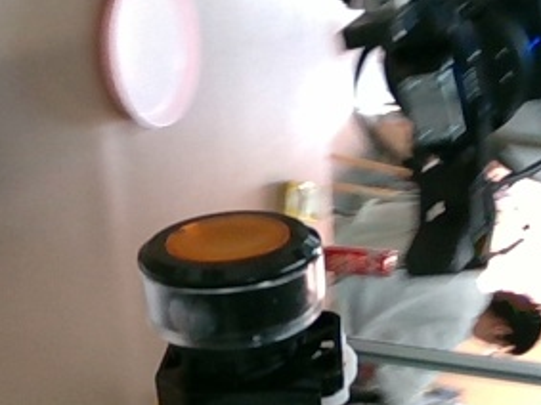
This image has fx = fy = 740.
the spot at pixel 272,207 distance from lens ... 129.2 centimeters
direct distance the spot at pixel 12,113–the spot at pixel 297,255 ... 59.3 centimeters
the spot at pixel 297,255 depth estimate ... 13.9 centimeters
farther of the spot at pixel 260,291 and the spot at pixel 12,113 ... The spot at pixel 12,113
